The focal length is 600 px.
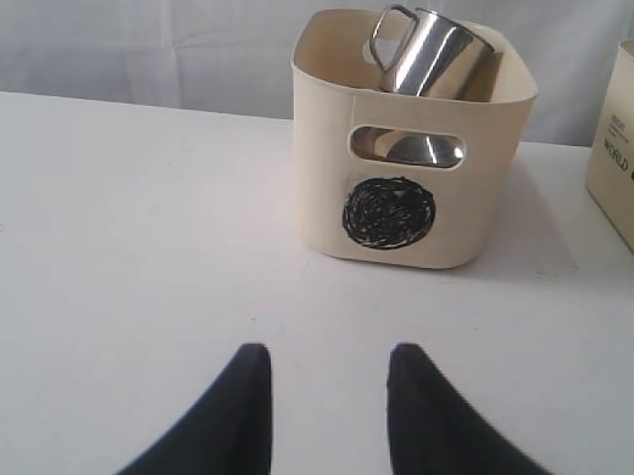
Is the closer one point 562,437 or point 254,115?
point 562,437

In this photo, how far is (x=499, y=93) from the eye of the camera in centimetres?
51.3

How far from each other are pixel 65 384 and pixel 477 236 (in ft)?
0.99

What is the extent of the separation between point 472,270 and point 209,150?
0.30 m

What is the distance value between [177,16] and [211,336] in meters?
0.47

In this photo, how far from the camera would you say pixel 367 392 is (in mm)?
360

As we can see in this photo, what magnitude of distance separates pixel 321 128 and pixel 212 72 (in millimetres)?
387

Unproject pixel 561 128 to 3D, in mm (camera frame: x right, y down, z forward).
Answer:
(308, -138, 755)

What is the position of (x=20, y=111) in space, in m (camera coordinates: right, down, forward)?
(-0.330, -0.141, 0.675)

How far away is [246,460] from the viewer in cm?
9.0

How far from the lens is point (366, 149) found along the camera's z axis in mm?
415

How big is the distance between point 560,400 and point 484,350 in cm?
5.4

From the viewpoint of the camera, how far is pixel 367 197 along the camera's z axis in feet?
1.42

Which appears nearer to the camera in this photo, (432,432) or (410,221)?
(432,432)

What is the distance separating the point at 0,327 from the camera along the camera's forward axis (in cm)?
38.4

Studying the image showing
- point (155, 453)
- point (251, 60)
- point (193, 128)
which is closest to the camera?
point (155, 453)

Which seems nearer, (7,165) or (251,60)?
(7,165)

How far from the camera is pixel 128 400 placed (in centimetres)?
34.3

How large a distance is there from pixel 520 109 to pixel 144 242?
11.61 inches

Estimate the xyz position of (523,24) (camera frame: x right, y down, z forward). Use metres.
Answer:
(0.242, -0.250, 0.702)

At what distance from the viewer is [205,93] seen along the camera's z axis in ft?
2.50

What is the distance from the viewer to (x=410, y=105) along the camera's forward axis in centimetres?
38.2

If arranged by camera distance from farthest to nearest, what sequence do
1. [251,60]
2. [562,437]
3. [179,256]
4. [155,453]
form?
1. [251,60]
2. [179,256]
3. [562,437]
4. [155,453]
